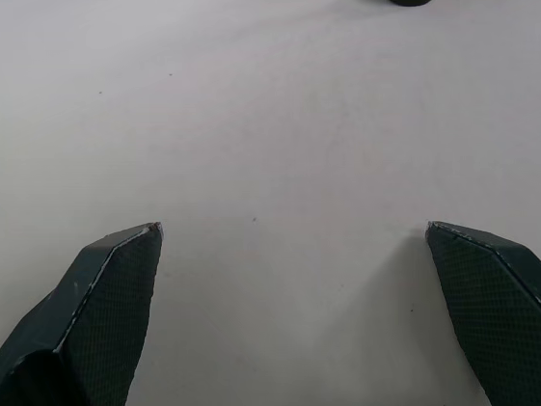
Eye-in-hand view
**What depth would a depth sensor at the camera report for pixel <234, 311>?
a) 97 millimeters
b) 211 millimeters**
a

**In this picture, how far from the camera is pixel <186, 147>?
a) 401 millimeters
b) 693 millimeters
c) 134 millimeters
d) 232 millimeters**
c

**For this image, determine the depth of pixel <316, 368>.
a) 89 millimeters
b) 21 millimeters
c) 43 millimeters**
a

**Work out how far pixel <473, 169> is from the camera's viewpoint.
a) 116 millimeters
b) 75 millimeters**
a

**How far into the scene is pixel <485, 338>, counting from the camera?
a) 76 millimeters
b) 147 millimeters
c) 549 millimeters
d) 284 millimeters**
a

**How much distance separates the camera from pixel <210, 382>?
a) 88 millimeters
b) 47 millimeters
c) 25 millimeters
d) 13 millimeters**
a

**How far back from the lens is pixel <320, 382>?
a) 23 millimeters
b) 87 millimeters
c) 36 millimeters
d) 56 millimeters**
b

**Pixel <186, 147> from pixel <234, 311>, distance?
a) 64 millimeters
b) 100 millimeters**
a

